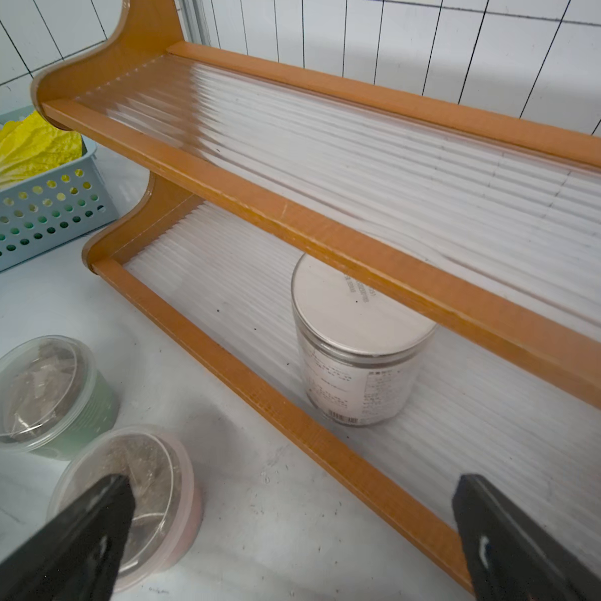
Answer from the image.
1. In order to align with the white-lidded jar at <356, 354>, should the arm translate left or right?
right
2. From the tips of the fingers, how far is it to the pink cup at <161, 479> (centimeters)? Just the number.
13.8
3. remaining fingertip advance to the white-lidded jar at <356, 354> (centimeters)? Just the number.
8.4
